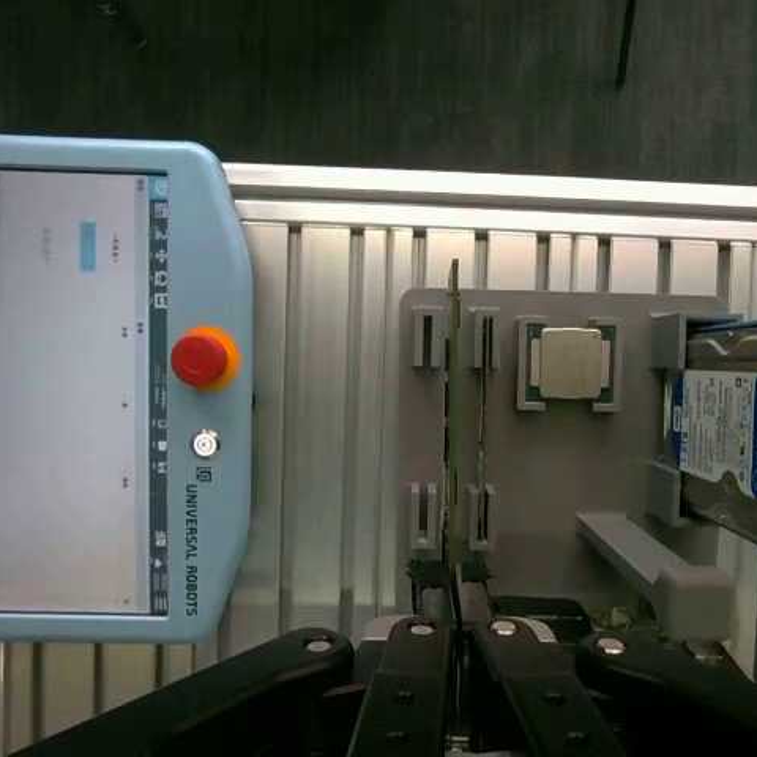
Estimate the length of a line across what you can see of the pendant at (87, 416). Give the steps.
Real span ≈ 29.3 cm
Edge pixels: (87, 139), (87, 641)
Apparent span = 641 − 139 = 502 px
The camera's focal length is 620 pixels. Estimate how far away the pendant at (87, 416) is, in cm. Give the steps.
Depth = focal length × real span / apparent span = 620 × 29.3 / 502 = 36.2 cm
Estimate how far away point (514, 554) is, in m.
0.40
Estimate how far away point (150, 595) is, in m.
0.37
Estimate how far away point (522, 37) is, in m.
1.25
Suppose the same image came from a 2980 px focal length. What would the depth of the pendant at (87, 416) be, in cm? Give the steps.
Depth = focal length × real span / apparent span = 2980 × 29.3 / 502 = 173.9 cm
